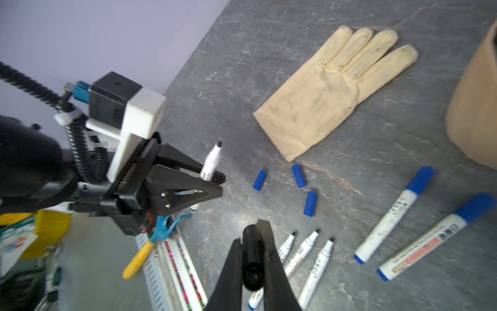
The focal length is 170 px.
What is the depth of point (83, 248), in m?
0.55
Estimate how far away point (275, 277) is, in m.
0.07
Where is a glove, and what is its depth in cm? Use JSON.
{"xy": [345, 72], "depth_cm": 29.3}
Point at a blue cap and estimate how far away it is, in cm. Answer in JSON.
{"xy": [418, 184], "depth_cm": 20.9}
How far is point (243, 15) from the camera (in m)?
0.49
